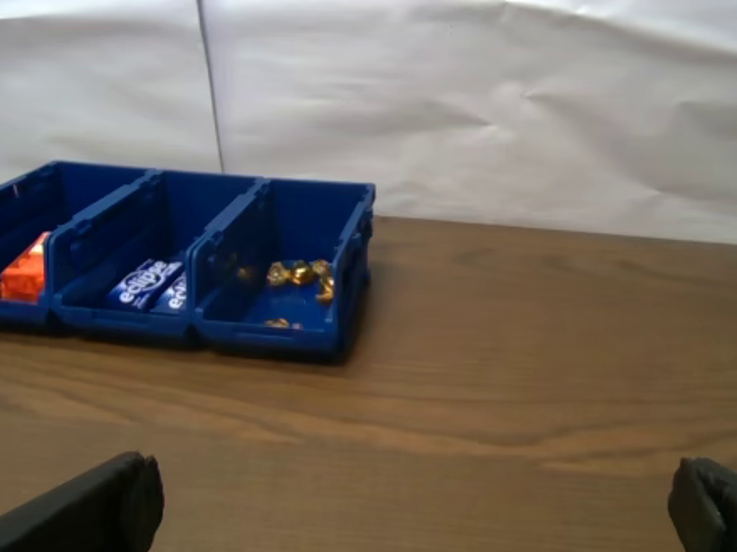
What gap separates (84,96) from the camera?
0.624 meters

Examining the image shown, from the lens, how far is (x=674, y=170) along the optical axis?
538 millimetres

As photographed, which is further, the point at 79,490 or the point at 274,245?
the point at 274,245

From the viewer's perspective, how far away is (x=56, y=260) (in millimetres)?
387

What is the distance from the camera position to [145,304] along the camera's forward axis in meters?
0.417

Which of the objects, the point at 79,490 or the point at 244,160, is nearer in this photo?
the point at 79,490

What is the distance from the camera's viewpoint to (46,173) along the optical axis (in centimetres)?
50.3

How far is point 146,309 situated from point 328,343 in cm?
14.5

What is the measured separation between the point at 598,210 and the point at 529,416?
0.314 meters

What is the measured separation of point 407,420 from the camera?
342mm

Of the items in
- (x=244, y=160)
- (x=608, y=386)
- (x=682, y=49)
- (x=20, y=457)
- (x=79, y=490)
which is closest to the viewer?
(x=79, y=490)

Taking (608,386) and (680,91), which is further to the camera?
(680,91)

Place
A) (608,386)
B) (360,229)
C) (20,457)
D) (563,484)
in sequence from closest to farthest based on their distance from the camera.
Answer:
(563,484) → (20,457) → (608,386) → (360,229)

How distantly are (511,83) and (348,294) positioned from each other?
281mm

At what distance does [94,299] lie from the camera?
422 millimetres

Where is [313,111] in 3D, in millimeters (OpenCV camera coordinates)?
(-55, -169, 578)

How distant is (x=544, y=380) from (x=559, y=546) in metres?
0.131

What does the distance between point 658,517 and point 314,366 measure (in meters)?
0.233

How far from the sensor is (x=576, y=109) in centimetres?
52.7

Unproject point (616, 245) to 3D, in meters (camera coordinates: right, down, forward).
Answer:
(0.266, -0.032, 0.566)

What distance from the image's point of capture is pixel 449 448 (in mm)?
322

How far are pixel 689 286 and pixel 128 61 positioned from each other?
0.602 metres

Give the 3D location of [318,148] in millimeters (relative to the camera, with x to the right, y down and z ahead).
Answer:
(-52, -135, 597)
